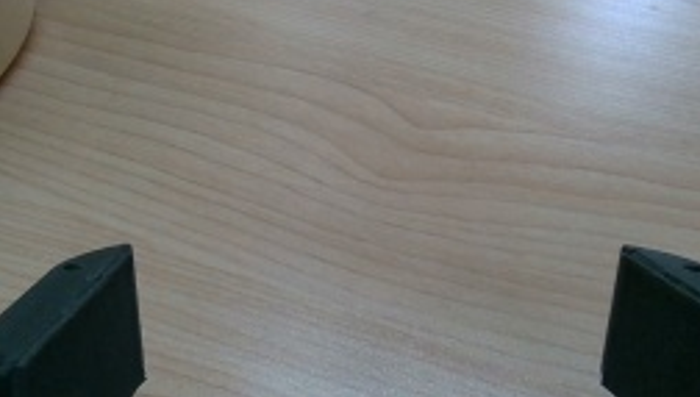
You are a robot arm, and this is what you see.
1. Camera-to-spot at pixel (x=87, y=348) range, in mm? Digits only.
75
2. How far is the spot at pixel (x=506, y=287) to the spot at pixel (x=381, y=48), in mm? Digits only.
107
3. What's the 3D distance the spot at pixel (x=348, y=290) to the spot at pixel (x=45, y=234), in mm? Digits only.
92
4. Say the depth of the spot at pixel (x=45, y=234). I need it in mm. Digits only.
174
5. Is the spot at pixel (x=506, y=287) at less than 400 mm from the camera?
yes
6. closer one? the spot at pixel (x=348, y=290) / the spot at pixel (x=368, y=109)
spot at pixel (x=348, y=290)
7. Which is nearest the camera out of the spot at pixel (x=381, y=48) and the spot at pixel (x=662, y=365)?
spot at pixel (x=662, y=365)
